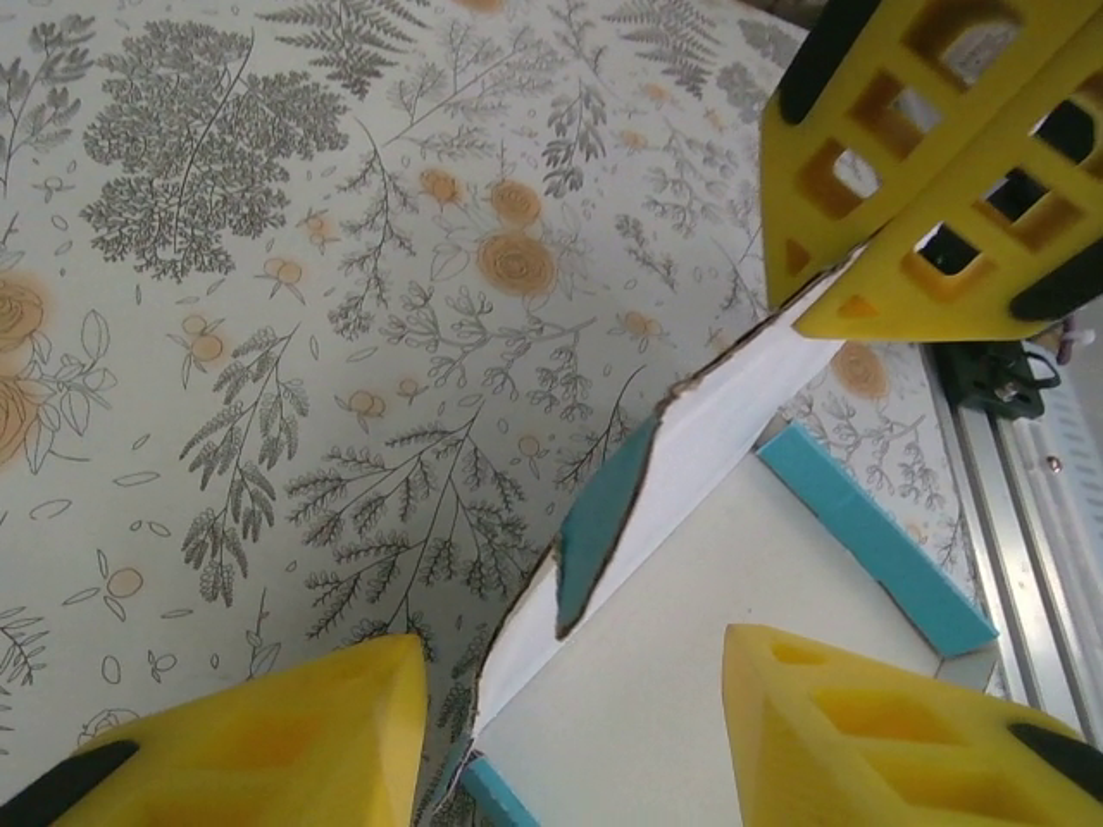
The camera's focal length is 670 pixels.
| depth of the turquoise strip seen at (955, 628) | 11.5 inches |
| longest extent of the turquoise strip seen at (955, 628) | 4.9 inches |
